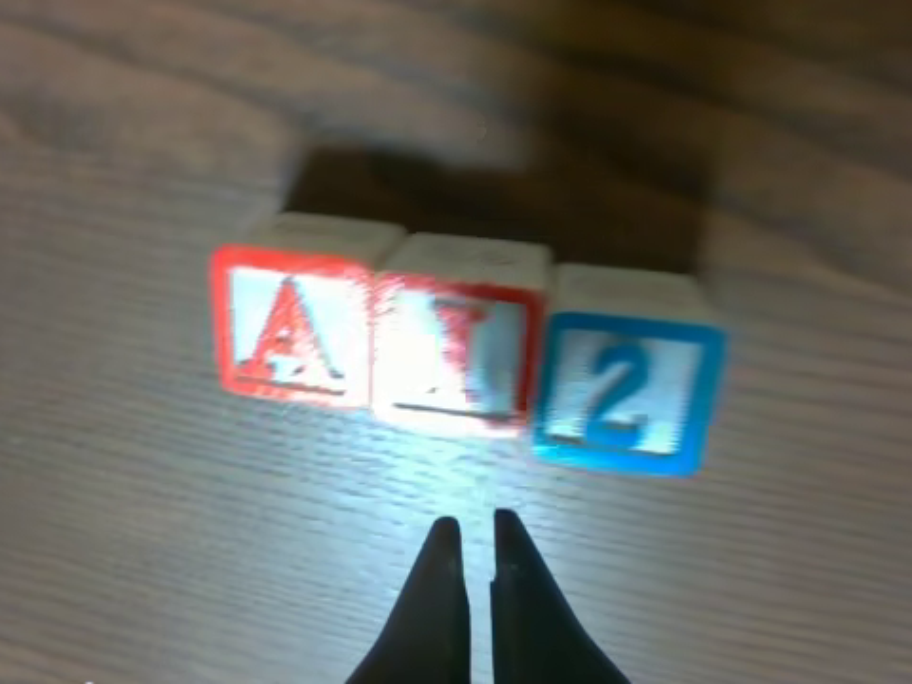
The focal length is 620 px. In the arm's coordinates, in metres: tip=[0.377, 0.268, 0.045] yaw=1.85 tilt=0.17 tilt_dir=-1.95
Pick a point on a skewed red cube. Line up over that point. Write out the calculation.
Skewed red cube: pixel (462, 285)
Going straight down, the gripper lands at: (490, 414)
Gap right in the image ≈ -0.003 m
Gap up in the image ≈ 0.038 m
Image right, in the arm's axes = (cos(yaw), sin(yaw)) = (cos(1.85), sin(1.85)) = (-0.276, 0.961)
Image up, in the arm's axes = (-sin(yaw), cos(yaw)) = (-0.961, -0.276)
Move = gap right × image right + gap up × image up = -0.003 × (-0.276, 0.961) + 0.038 × (-0.961, -0.276) = (-0.036, -0.013) m
Goal = tip + move = (0.377, 0.268) + (-0.036, -0.013) = (0.341, 0.255) m
Distance to move = √((-0.036)² + (-0.013)²) = 0.038 m
Lined up already (within 0.02 m)? 0.038 ≥ 0.02, so no
